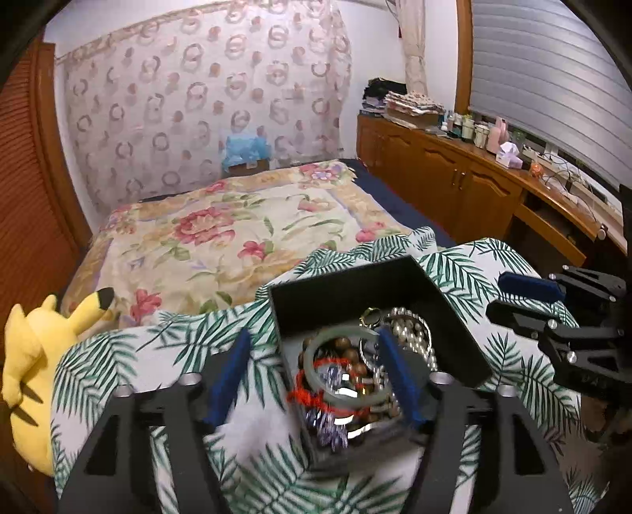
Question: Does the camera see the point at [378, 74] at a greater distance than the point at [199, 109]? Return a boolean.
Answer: true

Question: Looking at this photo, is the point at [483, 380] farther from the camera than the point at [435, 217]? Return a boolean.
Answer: false

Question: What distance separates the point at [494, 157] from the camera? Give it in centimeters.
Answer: Its depth is about 99.5cm.

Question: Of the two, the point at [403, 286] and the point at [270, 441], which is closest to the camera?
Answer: The point at [270, 441] is closer to the camera.

